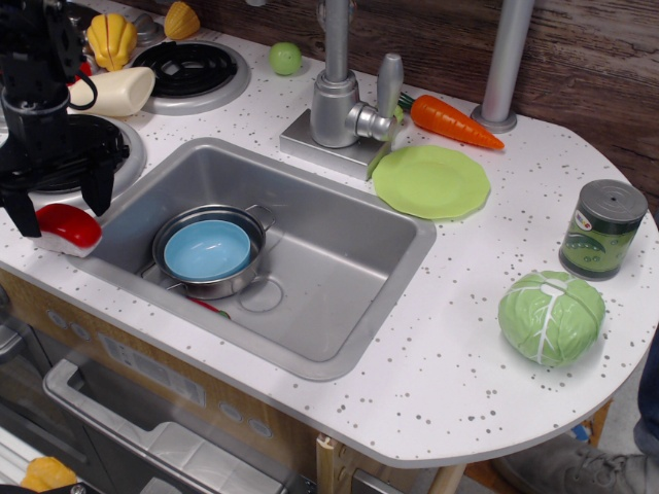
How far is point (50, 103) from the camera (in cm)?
39.4
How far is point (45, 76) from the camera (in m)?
0.380
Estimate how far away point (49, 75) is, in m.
0.382
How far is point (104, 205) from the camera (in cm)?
48.4
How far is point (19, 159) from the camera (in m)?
0.424
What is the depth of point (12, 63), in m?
0.374
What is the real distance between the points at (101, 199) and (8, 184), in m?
0.068
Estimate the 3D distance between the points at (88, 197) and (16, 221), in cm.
6.6
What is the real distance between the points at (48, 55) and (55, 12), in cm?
3.0
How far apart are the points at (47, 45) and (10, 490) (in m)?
0.258
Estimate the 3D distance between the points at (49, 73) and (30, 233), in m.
0.129
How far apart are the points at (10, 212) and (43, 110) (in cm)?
8.3
